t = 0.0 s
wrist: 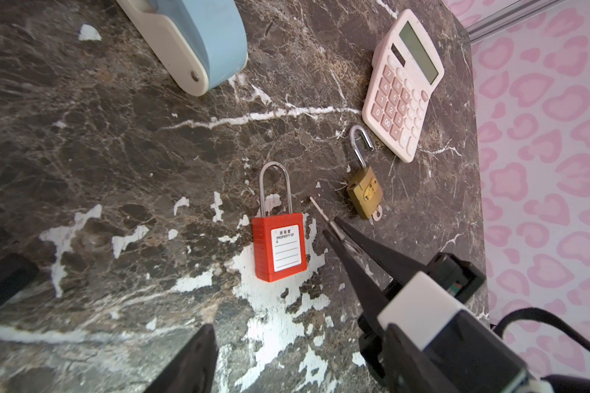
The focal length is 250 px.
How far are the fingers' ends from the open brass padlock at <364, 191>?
19.6 cm
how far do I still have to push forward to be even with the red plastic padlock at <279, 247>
9.1 cm
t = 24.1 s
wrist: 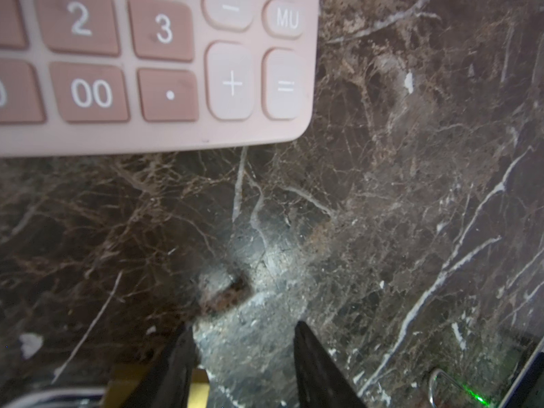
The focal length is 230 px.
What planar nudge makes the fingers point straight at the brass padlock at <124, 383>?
Left by 4.3 cm / down by 0.8 cm
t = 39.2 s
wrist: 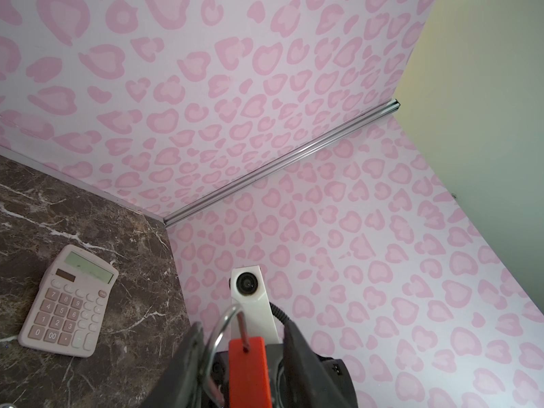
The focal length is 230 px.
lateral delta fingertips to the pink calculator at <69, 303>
Left by 27.7 cm
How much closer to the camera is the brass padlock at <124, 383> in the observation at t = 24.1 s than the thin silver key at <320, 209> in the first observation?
15.7 cm
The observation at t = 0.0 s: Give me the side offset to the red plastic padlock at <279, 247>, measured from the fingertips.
Left by 1.2 cm
